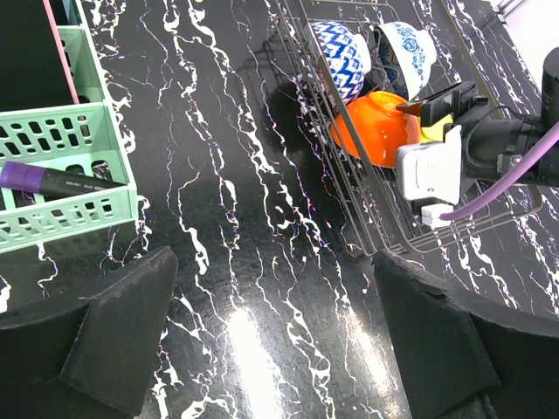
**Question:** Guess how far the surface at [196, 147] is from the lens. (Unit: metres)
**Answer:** 0.408 metres

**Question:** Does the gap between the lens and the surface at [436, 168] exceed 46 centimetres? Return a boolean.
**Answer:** false

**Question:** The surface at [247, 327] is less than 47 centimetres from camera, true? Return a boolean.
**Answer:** true

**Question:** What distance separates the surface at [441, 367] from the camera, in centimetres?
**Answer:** 9.0 centimetres

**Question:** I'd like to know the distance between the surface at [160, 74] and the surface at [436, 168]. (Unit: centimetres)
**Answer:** 34.1 centimetres

